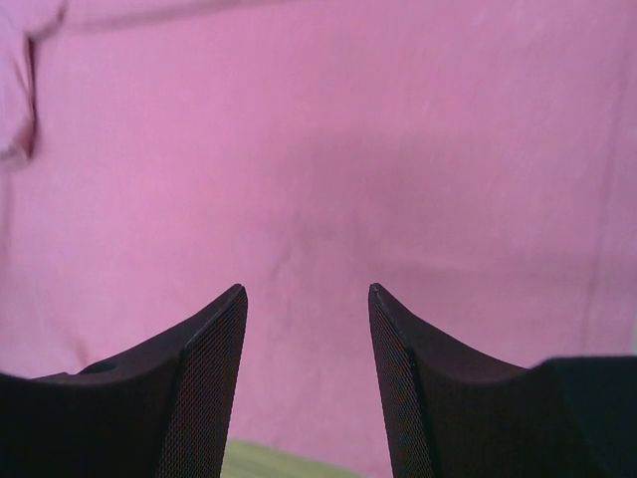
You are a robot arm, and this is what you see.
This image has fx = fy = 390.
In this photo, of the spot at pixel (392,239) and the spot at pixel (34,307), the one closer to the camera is the spot at pixel (392,239).
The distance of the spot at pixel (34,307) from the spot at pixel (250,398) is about 221 mm.
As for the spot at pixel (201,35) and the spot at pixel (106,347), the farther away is the spot at pixel (106,347).
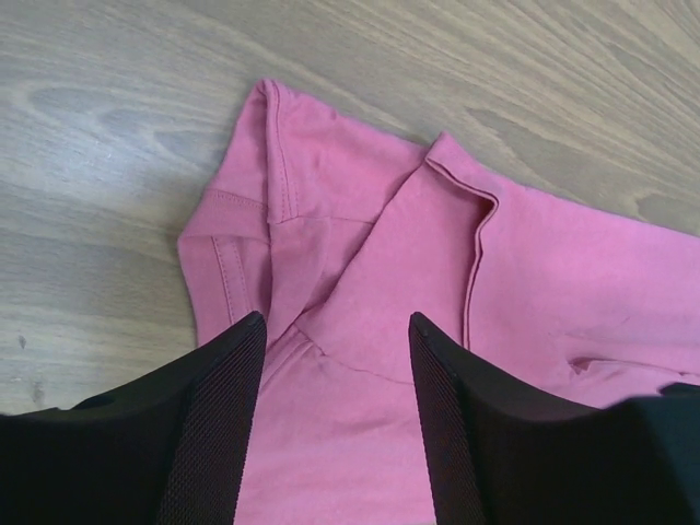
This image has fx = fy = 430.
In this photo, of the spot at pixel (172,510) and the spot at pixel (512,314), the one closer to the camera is the spot at pixel (172,510).
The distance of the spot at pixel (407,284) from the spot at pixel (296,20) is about 156 mm.
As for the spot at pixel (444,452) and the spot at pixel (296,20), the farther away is the spot at pixel (296,20).
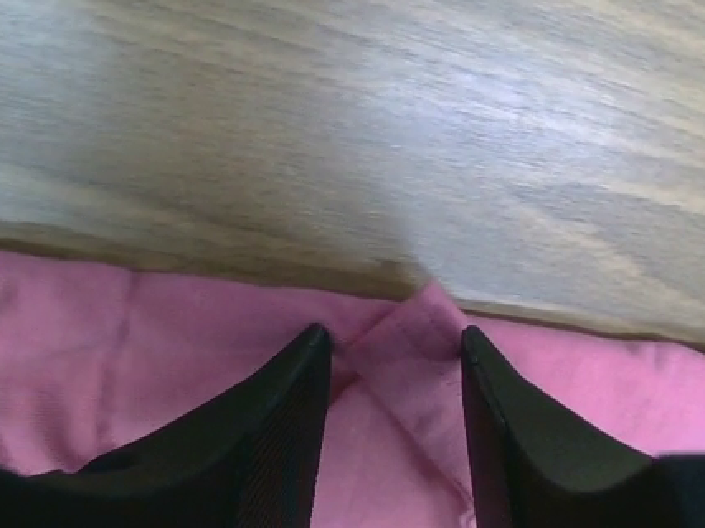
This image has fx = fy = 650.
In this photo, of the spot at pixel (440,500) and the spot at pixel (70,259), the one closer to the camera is the spot at pixel (70,259).
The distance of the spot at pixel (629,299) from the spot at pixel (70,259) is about 146 mm.
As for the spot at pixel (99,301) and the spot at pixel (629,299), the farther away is the spot at pixel (629,299).
